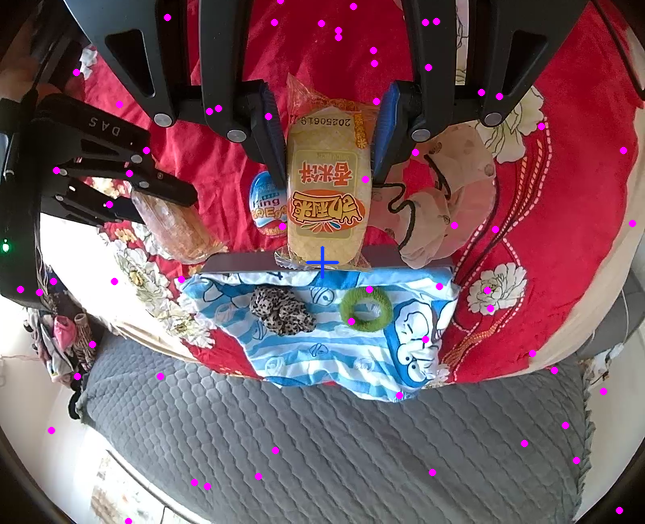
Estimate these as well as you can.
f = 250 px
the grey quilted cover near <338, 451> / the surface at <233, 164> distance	0.638 metres
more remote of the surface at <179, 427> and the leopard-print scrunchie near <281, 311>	The surface at <179, 427>
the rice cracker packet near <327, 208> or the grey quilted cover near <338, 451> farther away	The grey quilted cover
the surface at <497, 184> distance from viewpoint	0.193 metres
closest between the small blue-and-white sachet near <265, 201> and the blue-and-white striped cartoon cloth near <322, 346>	The small blue-and-white sachet
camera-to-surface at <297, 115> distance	0.102 metres
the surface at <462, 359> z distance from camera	0.370 metres
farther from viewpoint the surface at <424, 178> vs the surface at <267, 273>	The surface at <267, 273>
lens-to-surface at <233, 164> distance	0.225 metres
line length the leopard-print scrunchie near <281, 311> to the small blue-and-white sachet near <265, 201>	0.162 metres
